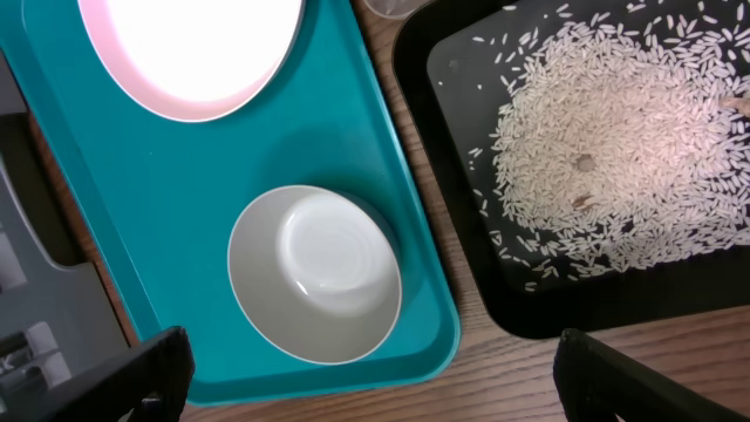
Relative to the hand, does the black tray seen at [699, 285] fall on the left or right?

Right

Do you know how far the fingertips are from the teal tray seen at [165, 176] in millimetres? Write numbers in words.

Two hundred ninety millimetres

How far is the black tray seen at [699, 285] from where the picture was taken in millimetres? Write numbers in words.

One hundred ninety-six millimetres

